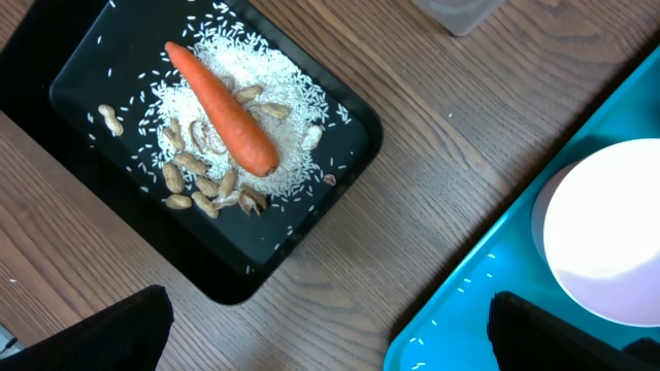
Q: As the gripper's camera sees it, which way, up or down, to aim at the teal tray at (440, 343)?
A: down
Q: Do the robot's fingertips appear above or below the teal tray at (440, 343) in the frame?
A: Above.
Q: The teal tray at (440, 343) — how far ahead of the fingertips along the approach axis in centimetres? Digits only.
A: 11.8
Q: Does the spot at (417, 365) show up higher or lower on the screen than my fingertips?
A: Lower.
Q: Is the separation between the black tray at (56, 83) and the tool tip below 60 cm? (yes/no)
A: Yes.
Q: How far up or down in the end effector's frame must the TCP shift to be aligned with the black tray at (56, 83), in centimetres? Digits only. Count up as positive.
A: 2.5
